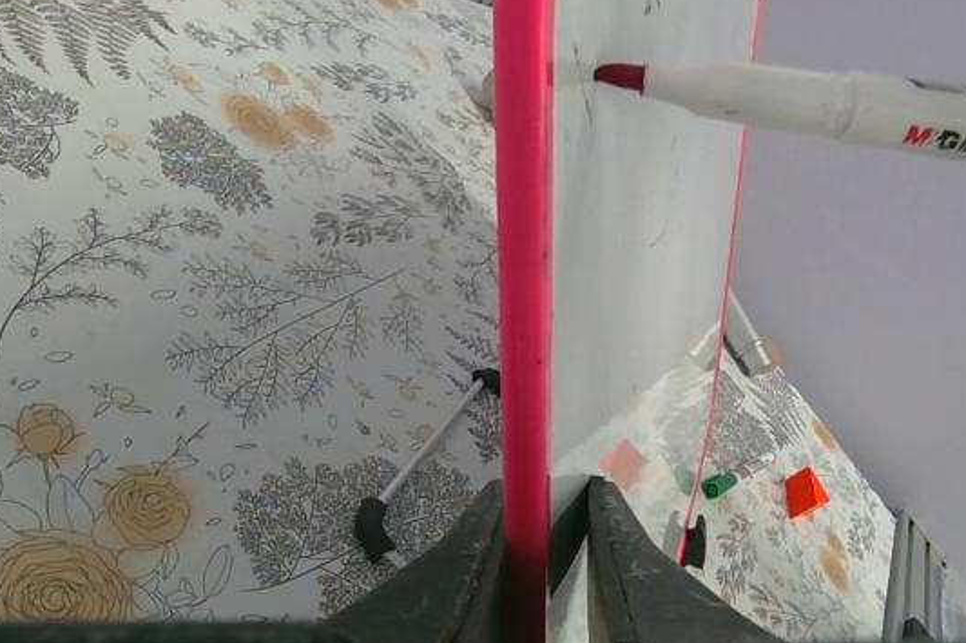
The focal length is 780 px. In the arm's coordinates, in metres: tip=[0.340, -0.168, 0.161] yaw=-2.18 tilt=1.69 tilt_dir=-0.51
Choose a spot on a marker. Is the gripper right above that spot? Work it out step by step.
Marker: at (957, 122)
Spot straight below the gripper: (546, 499)
Gap right in the picture: about -0.002 m
Gap up in the picture: about 0.007 m
Picture right, in the arm's axes = (cos(yaw), sin(yaw)) = (cos(-2.18), sin(-2.18)) = (-0.572, -0.820)
Picture up, in the arm's axes = (-sin(yaw), cos(yaw)) = (0.820, -0.572)
Move = gap right * picture right + gap up * picture up = -0.002 * (-0.572, -0.820) + 0.007 * (0.820, -0.572) = (0.007, -0.002) m
Target = tip + move = (0.340, -0.168) + (0.007, -0.002) = (0.347, -0.170) m
Distance to move = sqrt(0.007^2 + (-0.002)^2) = 0.007 m
Lined up (within 0.02 m)? 0.007 < 0.02, so yes
